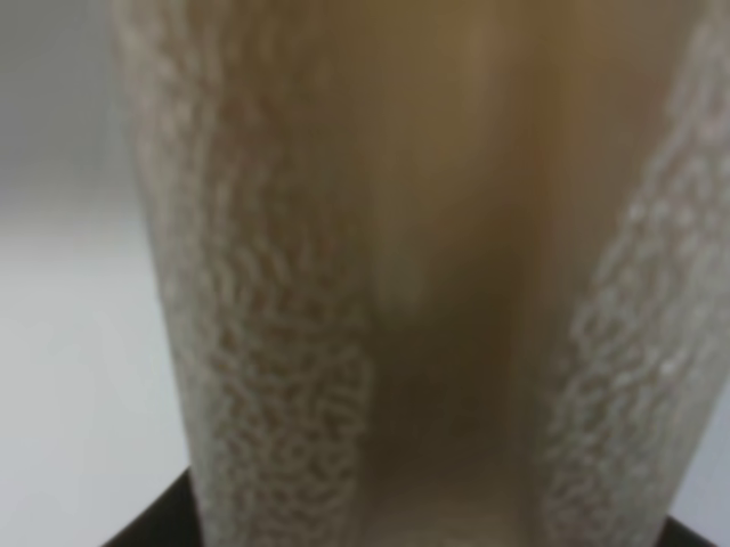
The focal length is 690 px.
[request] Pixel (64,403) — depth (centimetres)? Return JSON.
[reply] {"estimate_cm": 16.8}
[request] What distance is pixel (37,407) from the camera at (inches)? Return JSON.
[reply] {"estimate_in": 6.4}
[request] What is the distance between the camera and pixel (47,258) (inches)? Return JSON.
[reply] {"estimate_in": 6.0}
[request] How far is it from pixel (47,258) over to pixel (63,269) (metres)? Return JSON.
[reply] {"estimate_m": 0.005}
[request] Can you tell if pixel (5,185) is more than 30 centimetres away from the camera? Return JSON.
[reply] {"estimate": false}
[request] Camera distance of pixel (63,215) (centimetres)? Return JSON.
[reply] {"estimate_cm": 15.1}
